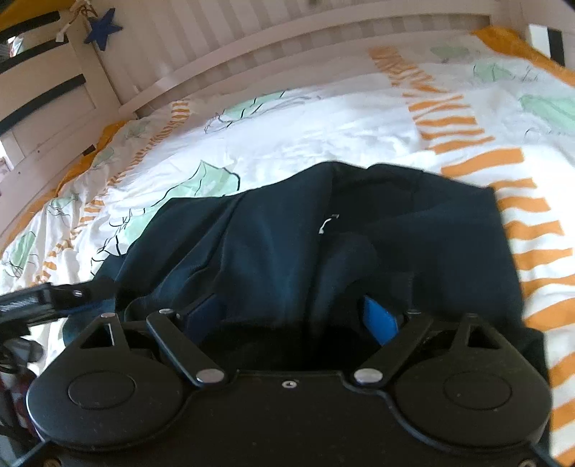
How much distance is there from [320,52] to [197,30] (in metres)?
0.54

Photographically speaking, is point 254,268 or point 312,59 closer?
point 254,268

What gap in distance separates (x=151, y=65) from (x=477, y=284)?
1405mm

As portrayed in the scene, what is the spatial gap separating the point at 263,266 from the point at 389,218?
10.1 cm

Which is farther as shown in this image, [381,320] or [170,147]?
[170,147]

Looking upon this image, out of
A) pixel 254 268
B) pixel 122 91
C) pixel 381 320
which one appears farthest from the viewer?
pixel 122 91

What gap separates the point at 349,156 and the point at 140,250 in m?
0.26

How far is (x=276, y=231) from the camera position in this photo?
19.6 cm

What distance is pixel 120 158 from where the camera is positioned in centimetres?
78.8

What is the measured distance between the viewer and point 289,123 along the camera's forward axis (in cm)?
45.3

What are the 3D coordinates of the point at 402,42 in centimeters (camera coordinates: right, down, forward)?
(39.1, -69.0, 70.3)

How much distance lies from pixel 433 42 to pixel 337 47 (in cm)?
35.2

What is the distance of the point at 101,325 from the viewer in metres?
0.07

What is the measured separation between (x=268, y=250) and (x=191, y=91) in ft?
3.83

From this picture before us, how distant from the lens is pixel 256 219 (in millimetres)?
220

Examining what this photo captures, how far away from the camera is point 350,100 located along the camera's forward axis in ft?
1.40

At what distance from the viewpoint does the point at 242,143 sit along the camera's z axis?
1.537 feet

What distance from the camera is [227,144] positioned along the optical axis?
478mm

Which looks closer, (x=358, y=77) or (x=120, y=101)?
(x=358, y=77)

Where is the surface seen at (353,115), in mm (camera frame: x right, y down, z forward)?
(103, -201, 403)

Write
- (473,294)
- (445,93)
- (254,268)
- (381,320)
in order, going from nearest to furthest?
(381,320) < (473,294) < (254,268) < (445,93)

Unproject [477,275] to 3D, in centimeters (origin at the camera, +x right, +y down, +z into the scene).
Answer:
(11.2, 2.3, 13.3)

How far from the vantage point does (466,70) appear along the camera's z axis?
0.44m
